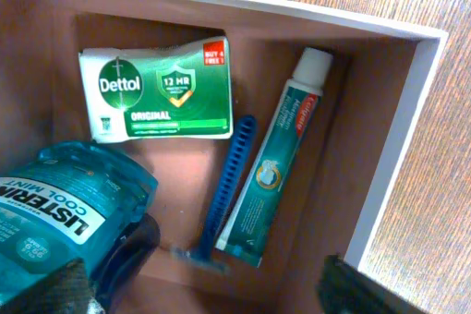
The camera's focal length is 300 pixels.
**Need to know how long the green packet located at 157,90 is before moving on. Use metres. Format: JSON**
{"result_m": 0.085}

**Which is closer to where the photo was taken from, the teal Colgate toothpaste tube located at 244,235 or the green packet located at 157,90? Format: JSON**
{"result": "green packet"}

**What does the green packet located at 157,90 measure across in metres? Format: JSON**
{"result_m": 0.050}

